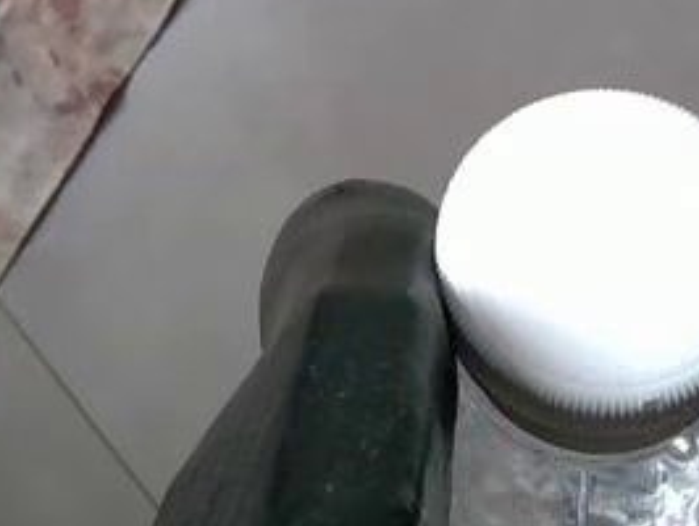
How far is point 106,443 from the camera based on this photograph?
0.754 m

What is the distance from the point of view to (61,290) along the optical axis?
29.05 inches

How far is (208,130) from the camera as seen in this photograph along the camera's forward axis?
0.690 meters

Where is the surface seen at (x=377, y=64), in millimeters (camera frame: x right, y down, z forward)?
(17, -123, 654)

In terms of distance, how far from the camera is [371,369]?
0.069 m

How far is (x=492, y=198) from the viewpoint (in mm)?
83

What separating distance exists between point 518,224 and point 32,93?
2.222 ft

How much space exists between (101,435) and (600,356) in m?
0.707

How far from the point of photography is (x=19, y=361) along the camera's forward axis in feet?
2.478

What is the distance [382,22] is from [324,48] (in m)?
0.040

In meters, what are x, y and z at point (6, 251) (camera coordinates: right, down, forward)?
(-0.222, -0.009, 0.740)

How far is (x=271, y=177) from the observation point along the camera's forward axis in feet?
2.249

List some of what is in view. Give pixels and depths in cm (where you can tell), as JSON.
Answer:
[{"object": "white screw cap", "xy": [603, 256], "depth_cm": 7.9}, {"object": "clear bottle", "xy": [597, 501]}]

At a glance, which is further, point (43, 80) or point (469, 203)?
point (43, 80)

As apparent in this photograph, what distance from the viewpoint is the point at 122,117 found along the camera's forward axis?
70.4 centimetres
